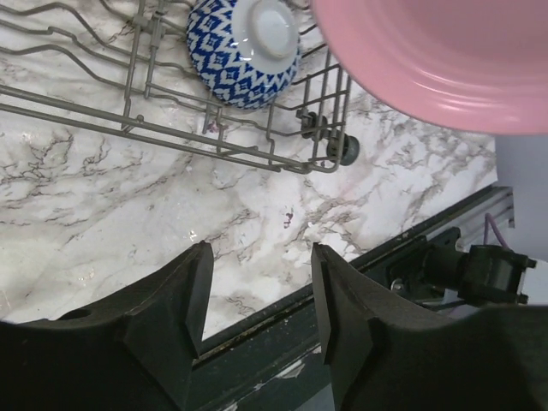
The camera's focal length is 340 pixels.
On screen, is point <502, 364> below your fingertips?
Yes.

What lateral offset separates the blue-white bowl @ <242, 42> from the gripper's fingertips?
Should be 2.2 centimeters left.

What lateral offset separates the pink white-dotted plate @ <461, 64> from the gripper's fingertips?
Should be 10.4 centimeters right.

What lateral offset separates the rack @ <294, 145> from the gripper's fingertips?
Should be 2.7 centimeters right.

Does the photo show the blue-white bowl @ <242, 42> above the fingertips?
Yes.

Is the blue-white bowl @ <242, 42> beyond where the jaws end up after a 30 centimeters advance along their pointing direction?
no

